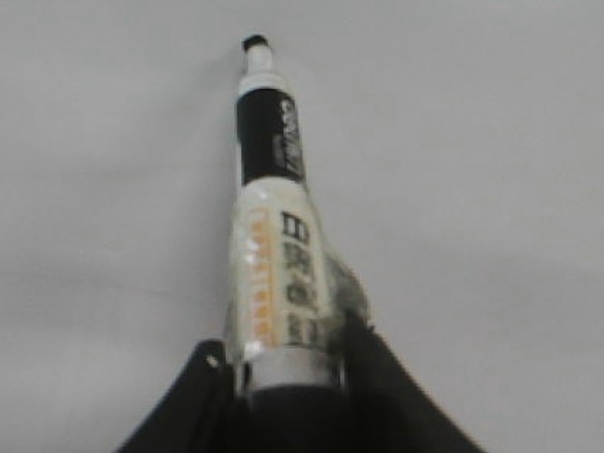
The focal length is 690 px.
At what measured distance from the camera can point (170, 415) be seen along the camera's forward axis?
8.8 cm

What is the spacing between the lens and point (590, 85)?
0.181m

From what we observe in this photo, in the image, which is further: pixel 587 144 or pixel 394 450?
pixel 587 144

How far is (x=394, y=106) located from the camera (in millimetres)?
186

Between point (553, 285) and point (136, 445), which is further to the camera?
point (553, 285)

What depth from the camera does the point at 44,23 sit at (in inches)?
7.43

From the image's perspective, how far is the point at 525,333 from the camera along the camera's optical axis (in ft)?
0.634

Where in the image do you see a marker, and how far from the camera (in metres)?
[275, 232], 0.120 metres

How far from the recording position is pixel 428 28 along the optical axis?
18.2cm

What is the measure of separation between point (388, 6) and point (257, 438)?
0.436 feet

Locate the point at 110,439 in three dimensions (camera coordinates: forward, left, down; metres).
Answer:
(0.208, 0.057, 0.063)

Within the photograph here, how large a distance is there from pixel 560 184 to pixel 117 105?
4.80 inches

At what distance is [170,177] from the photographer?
0.195 m

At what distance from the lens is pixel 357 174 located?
0.190 meters

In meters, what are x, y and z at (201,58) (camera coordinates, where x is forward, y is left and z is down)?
(0.192, 0.028, -0.047)

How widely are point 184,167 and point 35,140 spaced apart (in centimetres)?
4.2

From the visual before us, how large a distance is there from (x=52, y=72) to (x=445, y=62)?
107mm

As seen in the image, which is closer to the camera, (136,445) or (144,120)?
(136,445)
